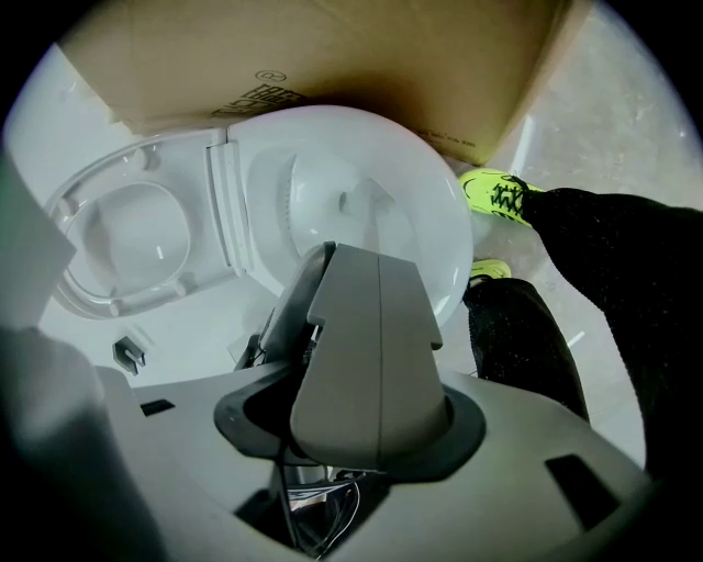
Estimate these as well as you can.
**What's the z-distance of the spot at 359,303 from the camera?
A) 5.7 centimetres B) 8.8 centimetres C) 2.4 centimetres D) 3.7 centimetres**
B

**Depth of the spot at 421,248 from the viewer?
A) 14.6 centimetres B) 9.6 centimetres**
A

**Identify the one closer to the camera: the bowl @ 439,220 or the spot at 274,138.
A) the bowl @ 439,220 B) the spot at 274,138**
A

**The bowl @ 439,220 and the spot at 222,172: distance?
A) 42.0 centimetres B) 27.7 centimetres C) 18.3 centimetres D) 12.1 centimetres**
A

**Ranking the spot at 344,228 and the spot at 222,172 by distance from the camera, which comes out farther?
A) the spot at 222,172 B) the spot at 344,228**
B

**What distance separates the spot at 218,176 from the camera?
A) 26.8 centimetres B) 89.8 centimetres C) 49.1 centimetres**
A

**please estimate depth for the spot at 248,216
A) 15.1 centimetres B) 22.3 centimetres C) 33.1 centimetres D) 49.0 centimetres**
C

